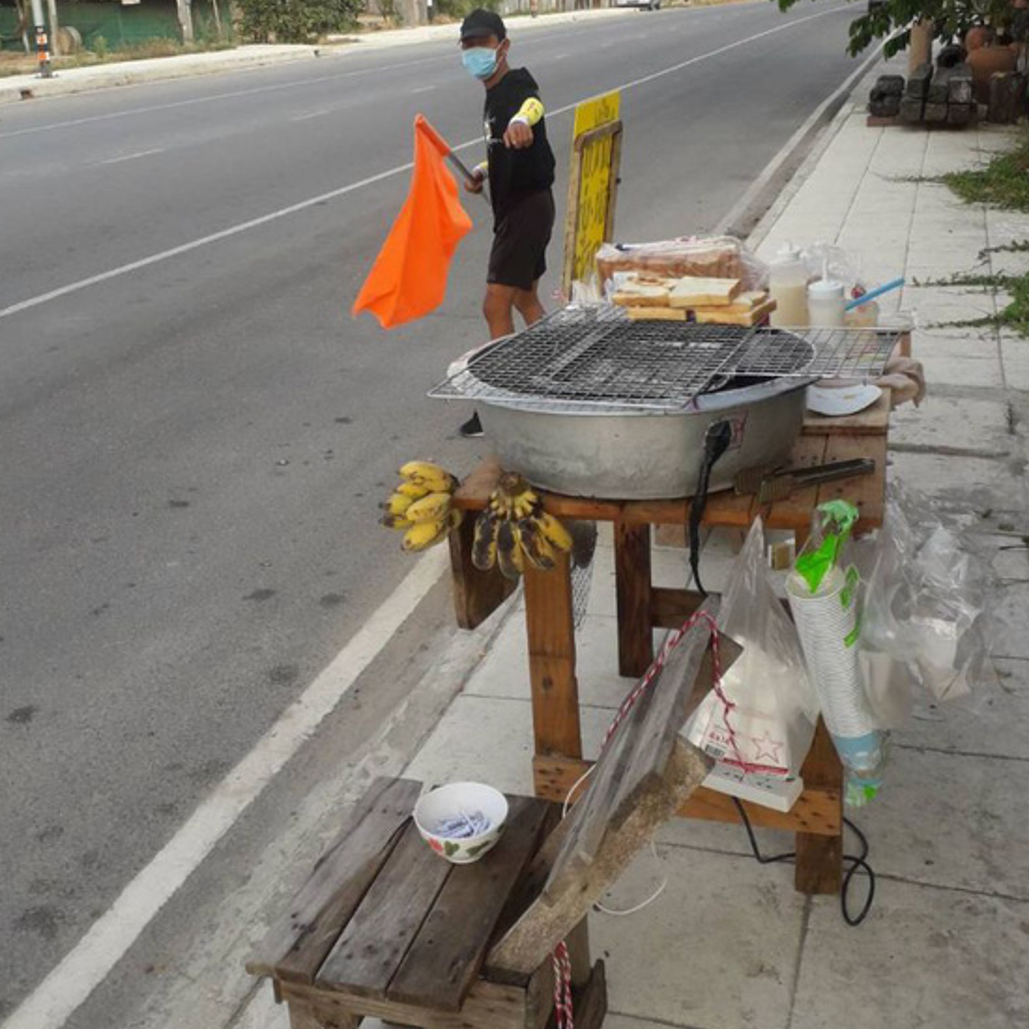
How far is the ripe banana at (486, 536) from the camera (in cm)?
278.7
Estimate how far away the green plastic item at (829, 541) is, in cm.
287.4
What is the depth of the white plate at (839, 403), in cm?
333.0
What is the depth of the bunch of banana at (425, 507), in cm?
294.9
